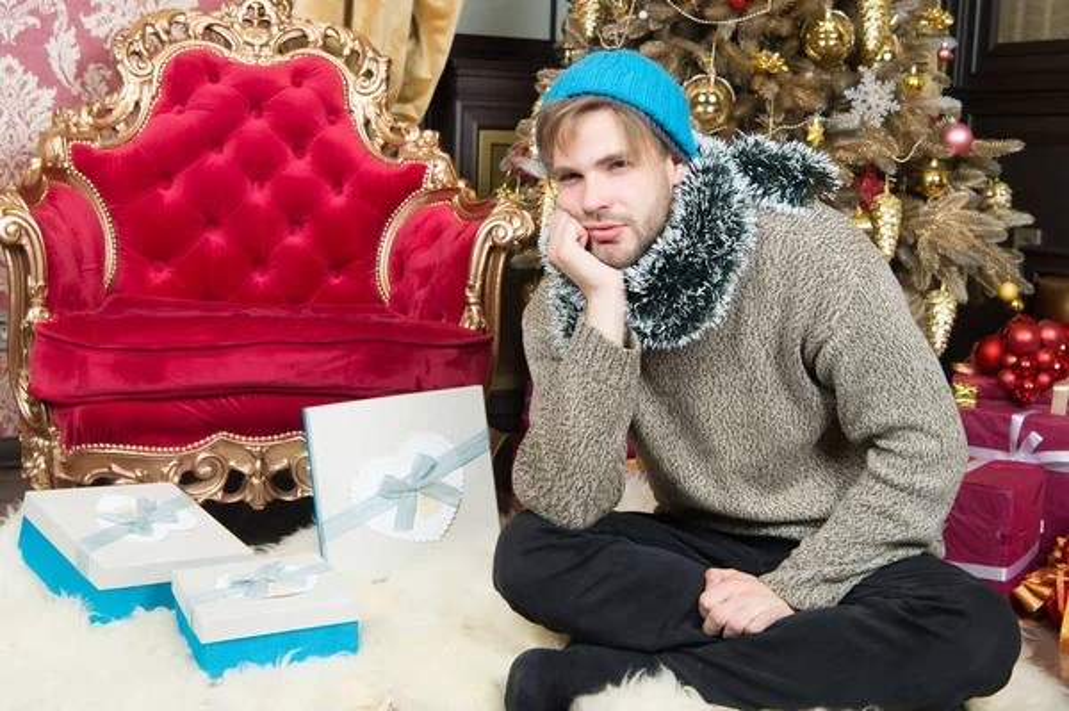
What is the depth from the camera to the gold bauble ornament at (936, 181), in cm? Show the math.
Edges: (933, 158), (933, 199)
Real span parallel to the image plane ≈ 9.8 cm
Span in the image = 199 - 158 = 41 px
Focal length ≈ 1290 px
Distance = focal length · real span / span in the image = 1290 · 9.8 / 41 = 308.3 cm
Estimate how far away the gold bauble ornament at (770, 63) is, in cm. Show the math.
Edges: (753, 63), (786, 63)
Real span parallel to the image plane ≈ 7.8 cm
Span in the image = 786 - 753 = 33 px
Distance = focal length · real span / span in the image = 1290 · 7.8 / 33 = 304.9 cm
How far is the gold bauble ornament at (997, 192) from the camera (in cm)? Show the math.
Edges: (997, 178), (997, 210)
Real span parallel to the image plane ≈ 8.2 cm
Span in the image = 210 - 178 = 32 px
Distance = focal length · real span / span in the image = 1290 · 8.2 / 32 = 330.6 cm
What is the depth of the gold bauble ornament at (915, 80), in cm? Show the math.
Edges: (913, 65), (913, 96)
Real span parallel to the image plane ≈ 7.5 cm
Span in the image = 96 - 65 = 31 px
Distance = focal length · real span / span in the image = 1290 · 7.5 / 31 = 312.1 cm
